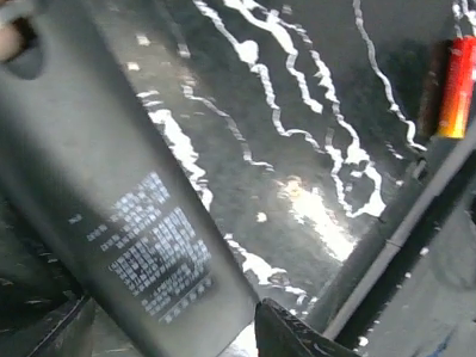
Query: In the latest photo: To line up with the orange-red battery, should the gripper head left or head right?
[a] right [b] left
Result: a
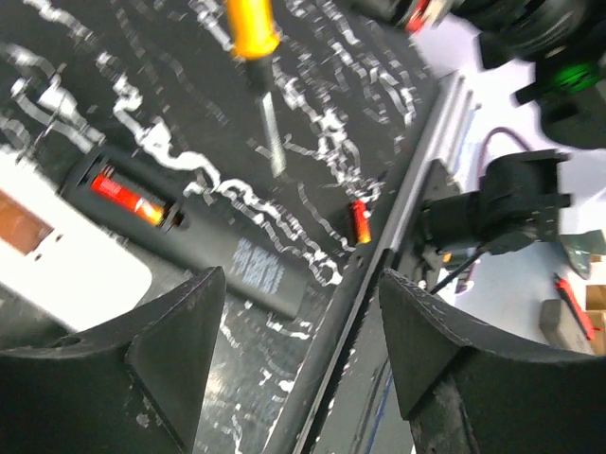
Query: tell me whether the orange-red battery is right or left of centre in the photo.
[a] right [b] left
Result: b
